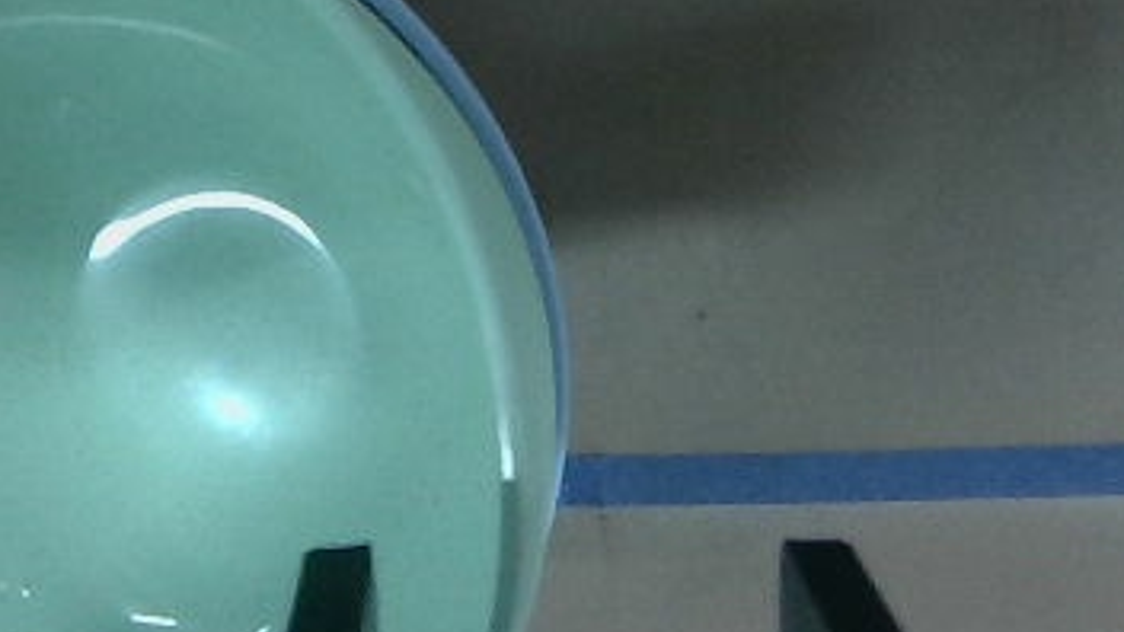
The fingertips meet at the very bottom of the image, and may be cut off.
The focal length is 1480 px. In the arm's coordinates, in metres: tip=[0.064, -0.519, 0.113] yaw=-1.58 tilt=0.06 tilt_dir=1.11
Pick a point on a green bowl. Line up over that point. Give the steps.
Green bowl: at (7, 346)
Spot straight below the gripper: (565, 353)
Error right in the image ≈ -0.098 m
Error up in the image ≈ 0.007 m
Image right, in the arm's axes = (cos(yaw), sin(yaw)) = (cos(-1.58), sin(-1.58)) = (-0.009, -1.000)
Image up, in the arm's axes = (-sin(yaw), cos(yaw)) = (1.000, -0.009)
Move = error right × image right + error up × image up = -0.098 × (-0.009, -1.000) + 0.007 × (1.000, -0.009) = (0.008, 0.098) m
Target = tip + move = (0.064, -0.519) + (0.008, 0.098) = (0.072, -0.421) m
Length of the move = √(0.008² + 0.098²) = 0.098 m
Lined up before the move (within 0.02 m)? 0.098 ≥ 0.02, so no
